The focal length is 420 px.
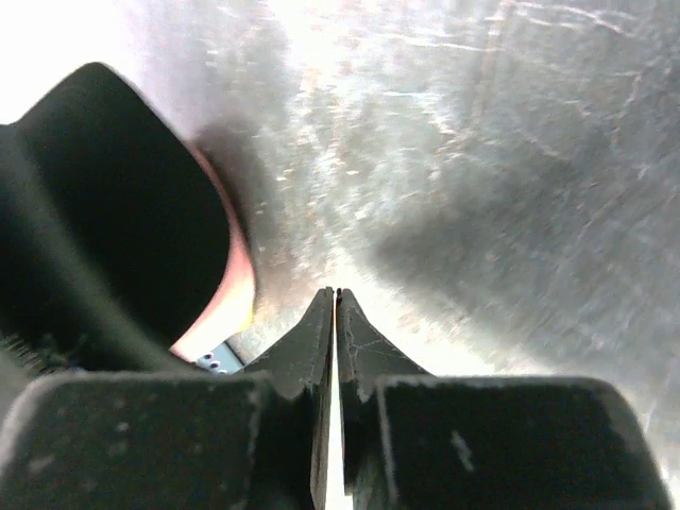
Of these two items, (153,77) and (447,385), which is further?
(153,77)

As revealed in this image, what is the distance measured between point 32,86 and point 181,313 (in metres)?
0.492

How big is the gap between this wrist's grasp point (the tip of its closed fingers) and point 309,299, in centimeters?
6.7

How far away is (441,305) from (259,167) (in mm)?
118

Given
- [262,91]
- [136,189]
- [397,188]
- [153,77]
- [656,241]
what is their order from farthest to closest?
[153,77], [136,189], [262,91], [397,188], [656,241]

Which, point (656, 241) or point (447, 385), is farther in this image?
point (656, 241)

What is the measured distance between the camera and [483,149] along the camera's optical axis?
10.0 centimetres

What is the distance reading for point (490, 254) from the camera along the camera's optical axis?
0.110m

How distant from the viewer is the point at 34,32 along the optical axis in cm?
45.8

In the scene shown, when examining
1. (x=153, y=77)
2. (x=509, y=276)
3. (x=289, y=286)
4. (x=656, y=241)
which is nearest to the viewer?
(x=656, y=241)

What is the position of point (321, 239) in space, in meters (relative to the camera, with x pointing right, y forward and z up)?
(-0.008, 0.181, 0.007)

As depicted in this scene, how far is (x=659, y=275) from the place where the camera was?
0.259 ft

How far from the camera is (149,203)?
0.645 ft

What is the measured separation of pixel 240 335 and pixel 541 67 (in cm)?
32.2

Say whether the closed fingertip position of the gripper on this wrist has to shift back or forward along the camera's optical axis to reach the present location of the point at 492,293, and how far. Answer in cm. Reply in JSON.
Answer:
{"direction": "back", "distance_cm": 3.5}

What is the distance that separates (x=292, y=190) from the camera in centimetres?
18.6

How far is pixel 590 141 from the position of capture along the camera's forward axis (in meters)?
0.080

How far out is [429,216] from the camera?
12.3cm

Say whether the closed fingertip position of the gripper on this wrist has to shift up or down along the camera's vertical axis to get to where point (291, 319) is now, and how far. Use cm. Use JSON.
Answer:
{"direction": "down", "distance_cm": 2.1}

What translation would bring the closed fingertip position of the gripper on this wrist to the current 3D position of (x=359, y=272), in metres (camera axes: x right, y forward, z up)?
(0.010, 0.017, 0.010)

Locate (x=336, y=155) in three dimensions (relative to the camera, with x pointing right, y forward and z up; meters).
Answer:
(-0.001, 0.149, 0.036)

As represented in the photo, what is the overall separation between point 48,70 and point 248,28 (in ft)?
1.547

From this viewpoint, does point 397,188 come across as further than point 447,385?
Yes

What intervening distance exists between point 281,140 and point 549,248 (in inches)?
4.72

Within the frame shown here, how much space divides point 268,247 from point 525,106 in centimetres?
16.9

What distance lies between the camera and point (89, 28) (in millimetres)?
392

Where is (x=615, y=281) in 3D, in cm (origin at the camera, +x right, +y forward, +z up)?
(5.8, 8.6, -0.5)
